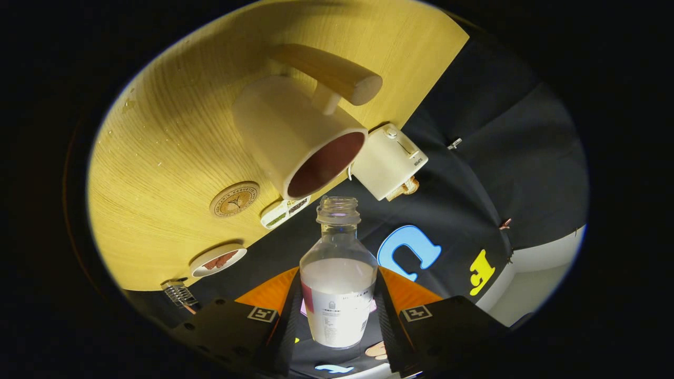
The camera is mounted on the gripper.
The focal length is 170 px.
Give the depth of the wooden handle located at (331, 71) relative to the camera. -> around 55 mm
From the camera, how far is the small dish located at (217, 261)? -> around 306 mm
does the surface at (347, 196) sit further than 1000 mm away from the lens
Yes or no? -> no
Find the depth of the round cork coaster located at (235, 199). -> around 220 mm
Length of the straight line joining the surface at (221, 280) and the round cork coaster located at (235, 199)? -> around 631 mm
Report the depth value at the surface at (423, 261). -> around 716 mm
